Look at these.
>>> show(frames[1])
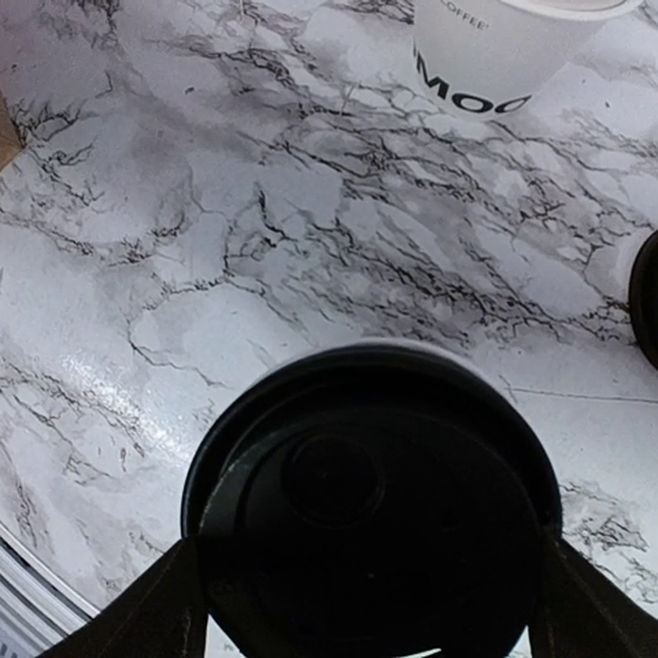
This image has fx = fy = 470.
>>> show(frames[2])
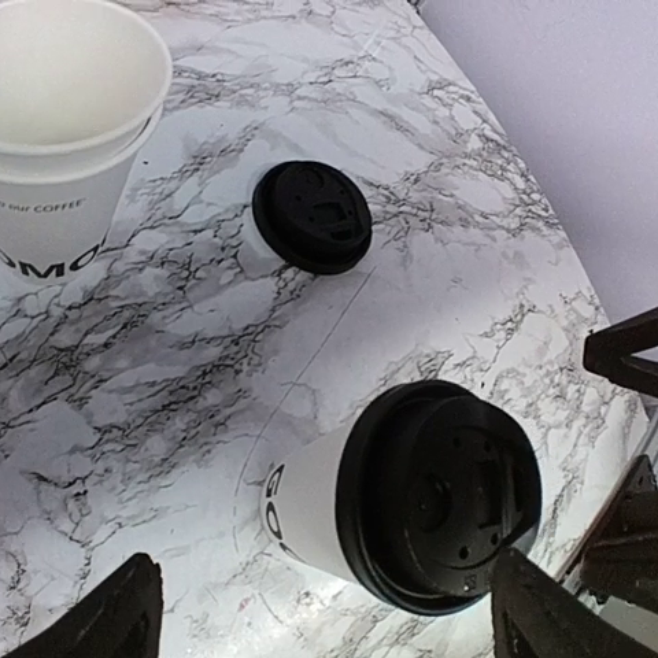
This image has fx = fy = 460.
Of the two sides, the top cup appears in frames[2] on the left.
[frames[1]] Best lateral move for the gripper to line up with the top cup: right.
